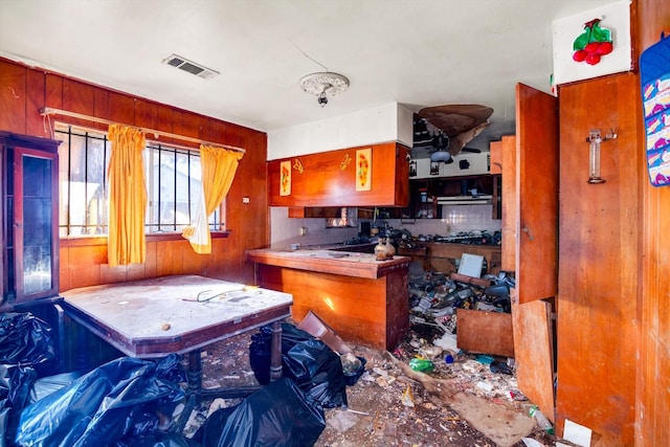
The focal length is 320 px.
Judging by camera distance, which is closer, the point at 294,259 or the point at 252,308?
the point at 252,308

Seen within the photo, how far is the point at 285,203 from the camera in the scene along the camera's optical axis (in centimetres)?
429

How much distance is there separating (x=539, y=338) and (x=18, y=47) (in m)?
4.11

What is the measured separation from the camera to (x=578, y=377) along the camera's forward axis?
1.87m

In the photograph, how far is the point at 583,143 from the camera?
1.85 m

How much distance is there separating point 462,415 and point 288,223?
10.7ft

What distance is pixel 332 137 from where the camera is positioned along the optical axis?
3.79 m

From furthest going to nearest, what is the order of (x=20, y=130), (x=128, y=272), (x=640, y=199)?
(x=128, y=272)
(x=20, y=130)
(x=640, y=199)

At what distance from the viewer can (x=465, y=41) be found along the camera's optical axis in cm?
213

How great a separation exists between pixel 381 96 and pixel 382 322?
88.0 inches

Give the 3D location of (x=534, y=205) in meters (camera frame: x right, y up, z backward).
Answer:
(1.17, 0.10, -1.86)

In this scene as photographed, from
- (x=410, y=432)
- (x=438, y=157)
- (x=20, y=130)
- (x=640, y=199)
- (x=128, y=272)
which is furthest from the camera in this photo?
(x=438, y=157)

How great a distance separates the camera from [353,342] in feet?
11.1

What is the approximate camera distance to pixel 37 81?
2.54 m

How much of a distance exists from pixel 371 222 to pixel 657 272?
6003 mm

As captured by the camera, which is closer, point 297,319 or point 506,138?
point 506,138

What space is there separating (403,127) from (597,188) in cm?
193

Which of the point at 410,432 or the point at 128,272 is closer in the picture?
the point at 410,432

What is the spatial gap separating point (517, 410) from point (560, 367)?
0.52 m

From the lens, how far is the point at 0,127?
7.73 ft

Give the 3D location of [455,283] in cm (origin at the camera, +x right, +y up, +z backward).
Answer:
(189, -93, -497)

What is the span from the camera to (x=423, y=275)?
237 inches

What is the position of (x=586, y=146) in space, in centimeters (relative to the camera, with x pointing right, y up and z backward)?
(146, 45, -184)
